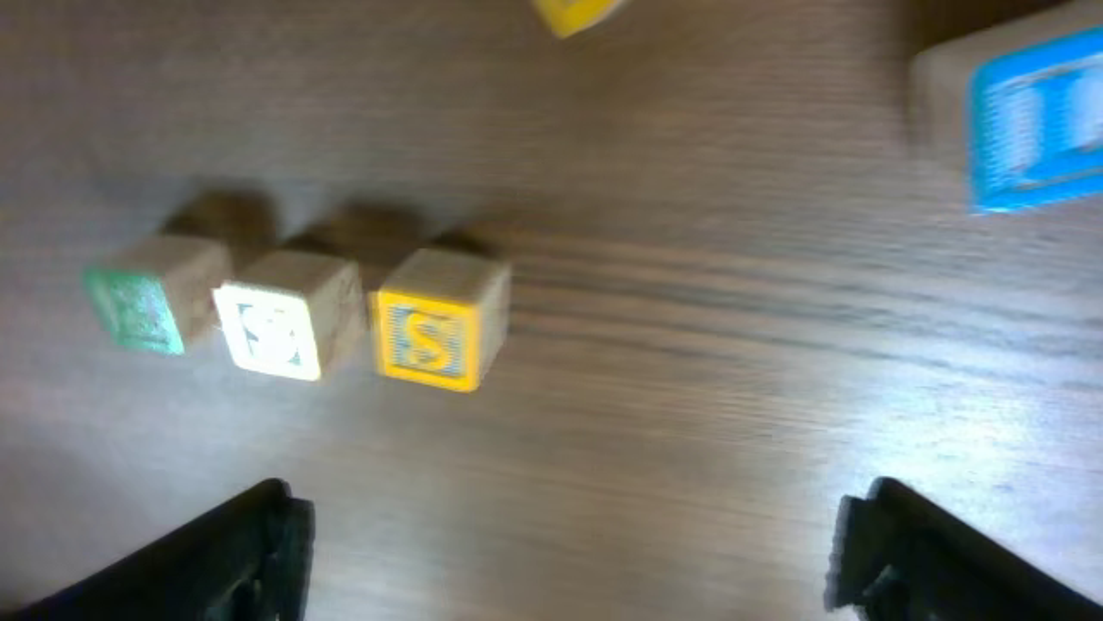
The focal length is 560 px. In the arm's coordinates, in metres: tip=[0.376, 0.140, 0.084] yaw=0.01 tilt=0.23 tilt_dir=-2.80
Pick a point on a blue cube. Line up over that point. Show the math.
Blue cube: pixel (1040, 119)
Going straight down, the gripper lands at: (612, 283)
Offset right in the picture ≈ 0.080 m
Offset up in the picture ≈ 0.058 m
Picture right, in the arm's axes = (cos(yaw), sin(yaw)) = (cos(0.01), sin(0.01)) = (1.000, 0.010)
Picture up, in the arm's axes = (-sin(yaw), cos(yaw)) = (-0.010, 1.000)
Move = offset right · picture right + offset up · picture up = 0.080 · (1.000, 0.010) + 0.058 · (-0.010, 1.000) = (0.079, 0.059) m
Goal = tip + move = (0.376, 0.140) + (0.079, 0.059) = (0.455, 0.199) m
Length of the move = √(0.079² + 0.059²) = 0.099 m
Lined up before moving (within 0.02 m)? 0.099 ≥ 0.02, so no
